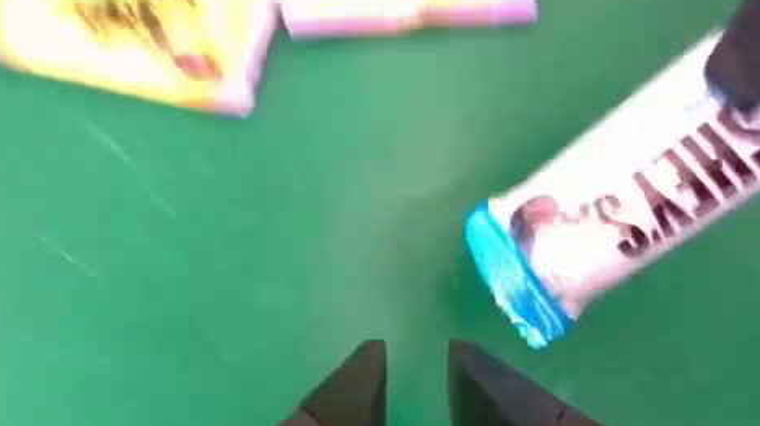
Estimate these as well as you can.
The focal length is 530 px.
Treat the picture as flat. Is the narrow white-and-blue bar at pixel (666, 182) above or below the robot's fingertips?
Above.
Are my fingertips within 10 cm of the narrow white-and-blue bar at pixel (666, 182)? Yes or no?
Yes.
